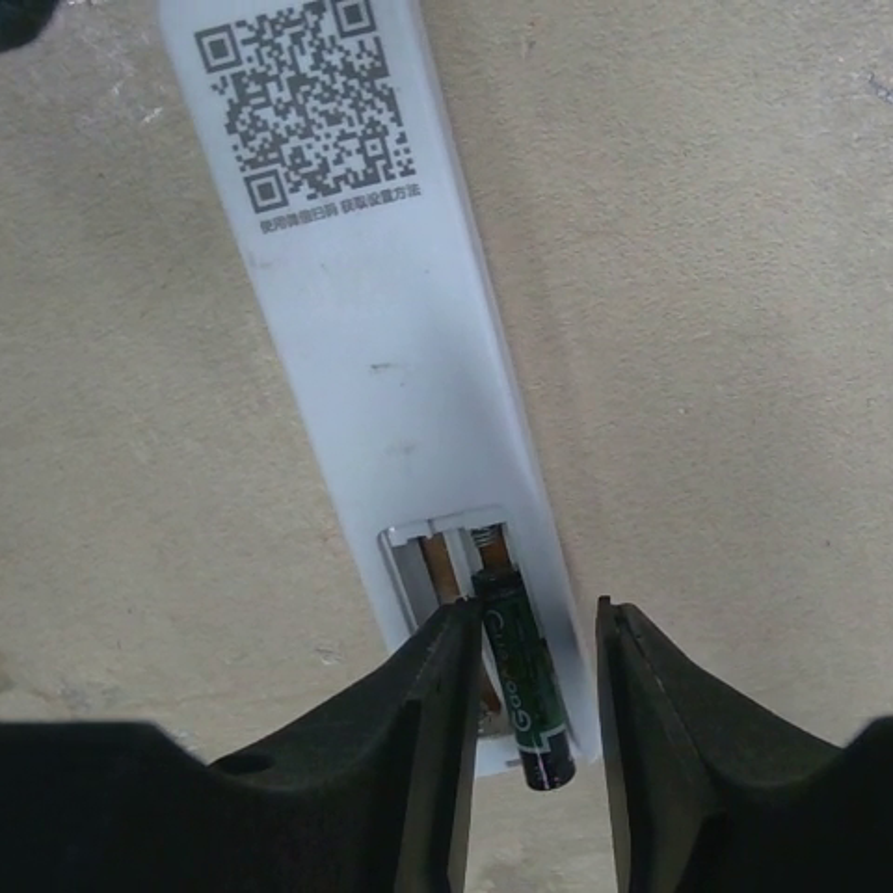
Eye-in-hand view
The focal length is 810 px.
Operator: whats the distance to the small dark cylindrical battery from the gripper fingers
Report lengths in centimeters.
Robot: 2.0
